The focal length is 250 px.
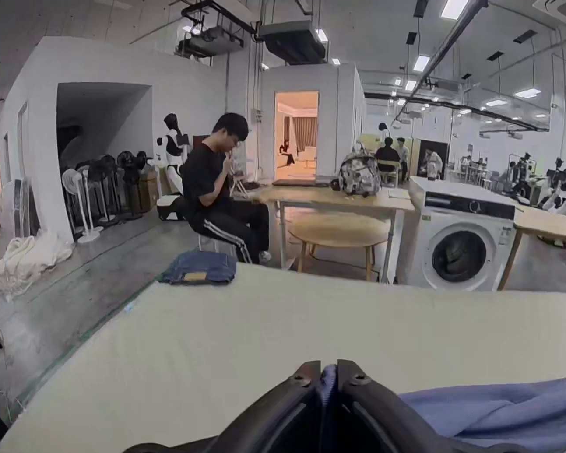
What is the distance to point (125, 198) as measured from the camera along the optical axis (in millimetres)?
4187

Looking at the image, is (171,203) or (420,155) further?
(420,155)

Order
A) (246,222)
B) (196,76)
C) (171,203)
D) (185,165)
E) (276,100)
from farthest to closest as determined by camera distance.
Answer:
(276,100) > (196,76) > (171,203) > (246,222) > (185,165)

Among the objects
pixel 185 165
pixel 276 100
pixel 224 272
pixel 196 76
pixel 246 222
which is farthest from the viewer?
pixel 276 100

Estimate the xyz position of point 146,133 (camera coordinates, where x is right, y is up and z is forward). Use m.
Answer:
(-2.638, 1.791, 4.191)

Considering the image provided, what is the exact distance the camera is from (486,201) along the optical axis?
40.75 inches

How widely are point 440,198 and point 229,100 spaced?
18.910 feet

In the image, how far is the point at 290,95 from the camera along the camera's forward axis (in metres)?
6.078

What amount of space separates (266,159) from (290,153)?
0.709 meters

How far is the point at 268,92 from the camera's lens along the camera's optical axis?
599.1 centimetres

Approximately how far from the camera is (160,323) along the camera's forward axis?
650mm

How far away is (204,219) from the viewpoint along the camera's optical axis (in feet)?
5.237

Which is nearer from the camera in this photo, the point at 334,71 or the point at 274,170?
the point at 334,71

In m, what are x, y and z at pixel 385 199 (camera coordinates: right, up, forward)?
(0.611, 0.174, 1.413)

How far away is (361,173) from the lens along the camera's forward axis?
57.10 inches

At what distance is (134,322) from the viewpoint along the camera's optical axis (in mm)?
645

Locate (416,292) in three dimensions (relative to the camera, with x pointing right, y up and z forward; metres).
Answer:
(0.474, -0.232, 0.776)

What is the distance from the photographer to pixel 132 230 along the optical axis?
3.402 metres

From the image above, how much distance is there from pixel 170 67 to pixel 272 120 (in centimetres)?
291.1

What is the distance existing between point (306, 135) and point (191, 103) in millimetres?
3048

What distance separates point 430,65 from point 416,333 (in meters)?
7.728

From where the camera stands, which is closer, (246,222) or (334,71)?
(246,222)

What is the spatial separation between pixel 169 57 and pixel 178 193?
3028mm
